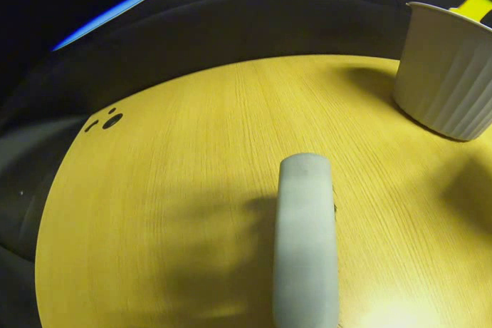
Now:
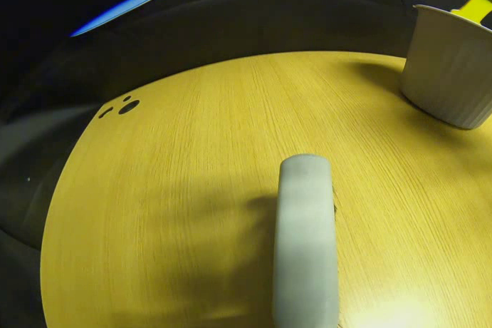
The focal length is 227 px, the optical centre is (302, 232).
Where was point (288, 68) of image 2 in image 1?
[275, 74]
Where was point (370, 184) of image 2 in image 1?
[357, 204]
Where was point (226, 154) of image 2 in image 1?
[206, 174]
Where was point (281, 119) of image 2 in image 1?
[264, 132]
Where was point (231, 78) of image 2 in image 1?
[214, 86]
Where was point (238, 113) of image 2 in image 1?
[219, 127]
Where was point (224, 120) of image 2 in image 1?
[205, 135]
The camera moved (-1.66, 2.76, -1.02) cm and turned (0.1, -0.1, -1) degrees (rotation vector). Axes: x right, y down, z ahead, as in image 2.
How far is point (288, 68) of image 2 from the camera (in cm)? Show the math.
Match in image 1: (275, 74)
Lens distortion: too large to triangulate
Depth by eye ≈ 32.1 cm
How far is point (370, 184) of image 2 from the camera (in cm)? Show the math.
Match in image 1: (357, 204)
Lens distortion: too large to triangulate
Depth by eye ≈ 22.5 cm
